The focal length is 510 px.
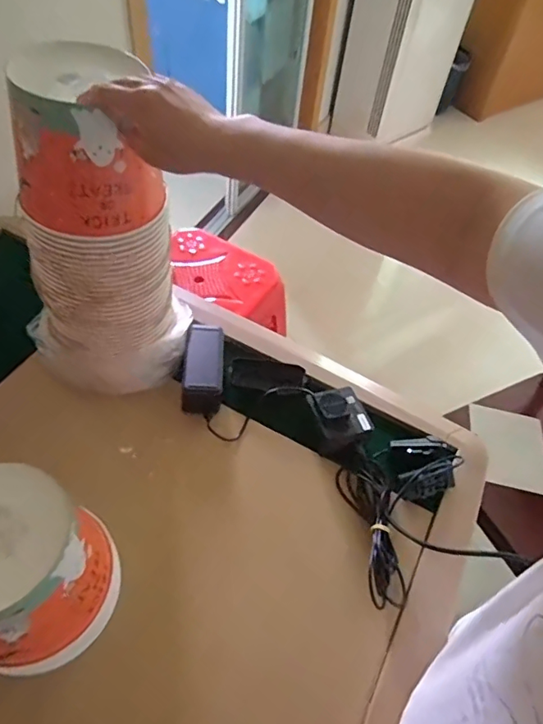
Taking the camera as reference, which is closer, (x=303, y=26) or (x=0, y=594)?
(x=0, y=594)

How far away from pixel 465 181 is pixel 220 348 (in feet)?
1.459

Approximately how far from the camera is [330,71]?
249.0 cm

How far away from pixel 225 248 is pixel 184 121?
0.756m

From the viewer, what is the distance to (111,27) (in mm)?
1078

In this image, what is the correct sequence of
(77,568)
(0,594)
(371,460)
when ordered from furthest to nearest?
1. (371,460)
2. (77,568)
3. (0,594)

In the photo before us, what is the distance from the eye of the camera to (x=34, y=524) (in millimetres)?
429

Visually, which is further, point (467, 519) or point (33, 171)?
point (467, 519)

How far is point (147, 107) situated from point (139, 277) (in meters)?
0.218

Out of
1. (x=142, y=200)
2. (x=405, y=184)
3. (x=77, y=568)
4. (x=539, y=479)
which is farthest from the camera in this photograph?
(x=539, y=479)

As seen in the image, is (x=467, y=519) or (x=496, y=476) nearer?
(x=467, y=519)

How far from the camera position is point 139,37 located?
111.4 cm

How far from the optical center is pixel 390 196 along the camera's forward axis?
36.1cm

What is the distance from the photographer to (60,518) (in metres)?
0.434

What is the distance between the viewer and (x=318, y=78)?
2.433 meters

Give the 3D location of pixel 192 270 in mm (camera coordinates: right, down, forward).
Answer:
(-175, -202, 1123)

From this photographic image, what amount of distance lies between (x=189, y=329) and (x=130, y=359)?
108mm

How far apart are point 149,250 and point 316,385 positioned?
30.5 centimetres

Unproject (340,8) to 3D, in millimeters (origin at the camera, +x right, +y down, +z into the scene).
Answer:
(325, -1658, 2387)

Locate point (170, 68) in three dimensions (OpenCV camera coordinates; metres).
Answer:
(-0.484, -1.400, 2.428)

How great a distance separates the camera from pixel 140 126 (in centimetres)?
43.8

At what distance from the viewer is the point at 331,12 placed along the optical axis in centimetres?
235.9

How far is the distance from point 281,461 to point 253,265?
22.84 inches
